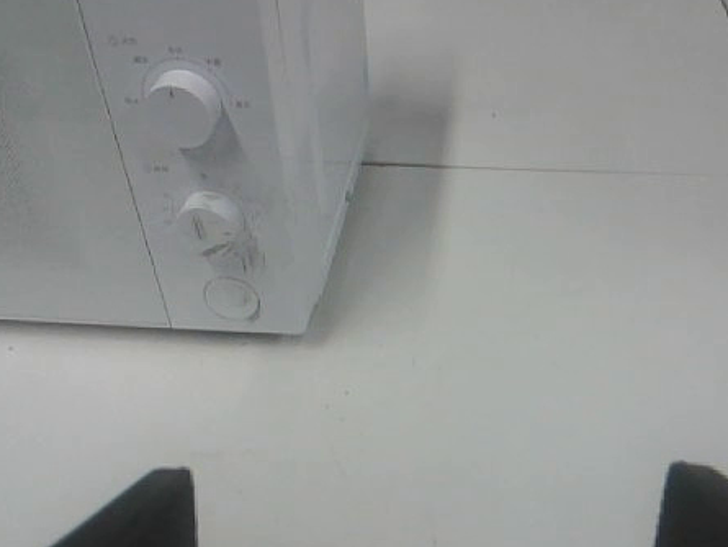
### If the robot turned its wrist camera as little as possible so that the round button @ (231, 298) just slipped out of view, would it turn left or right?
right

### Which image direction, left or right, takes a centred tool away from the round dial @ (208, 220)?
right

